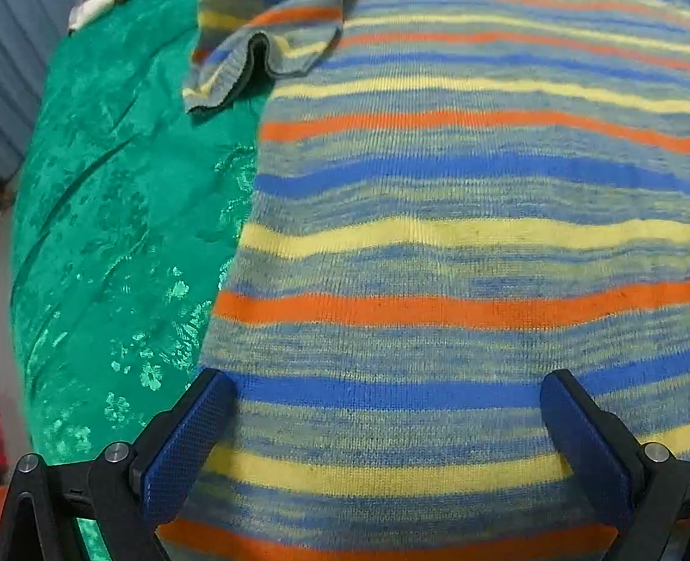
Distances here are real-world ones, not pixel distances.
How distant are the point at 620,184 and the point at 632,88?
7.8 centimetres

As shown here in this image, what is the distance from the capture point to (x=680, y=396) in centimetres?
6.9

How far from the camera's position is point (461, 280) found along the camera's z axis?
106 millimetres

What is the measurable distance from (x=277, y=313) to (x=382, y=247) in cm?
4.0

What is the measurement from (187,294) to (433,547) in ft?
0.380

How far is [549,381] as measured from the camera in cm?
8.4

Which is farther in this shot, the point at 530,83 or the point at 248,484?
the point at 530,83

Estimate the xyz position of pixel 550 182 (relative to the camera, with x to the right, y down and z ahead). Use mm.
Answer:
(73, -35, 112)

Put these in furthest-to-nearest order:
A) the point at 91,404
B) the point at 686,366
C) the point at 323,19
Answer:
the point at 323,19 > the point at 91,404 > the point at 686,366

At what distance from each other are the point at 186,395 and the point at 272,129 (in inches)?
4.65

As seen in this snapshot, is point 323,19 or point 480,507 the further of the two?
point 323,19

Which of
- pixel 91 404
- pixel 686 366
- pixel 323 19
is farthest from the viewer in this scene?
pixel 323 19

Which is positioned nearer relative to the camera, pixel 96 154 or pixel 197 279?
pixel 197 279

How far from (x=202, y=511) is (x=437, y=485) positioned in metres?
0.071

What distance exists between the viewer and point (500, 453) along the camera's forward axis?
82 mm

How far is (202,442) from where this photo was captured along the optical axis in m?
0.087

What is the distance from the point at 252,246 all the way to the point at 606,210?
128 millimetres

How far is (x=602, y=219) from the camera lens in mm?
101

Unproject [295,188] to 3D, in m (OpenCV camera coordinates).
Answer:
(-0.019, -0.035, 0.137)

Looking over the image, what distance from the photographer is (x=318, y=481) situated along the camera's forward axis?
3.53 inches

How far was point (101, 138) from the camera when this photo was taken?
0.702 feet

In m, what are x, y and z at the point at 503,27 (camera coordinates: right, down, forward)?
(0.089, -0.150, 0.163)

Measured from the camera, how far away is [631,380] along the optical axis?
0.077m
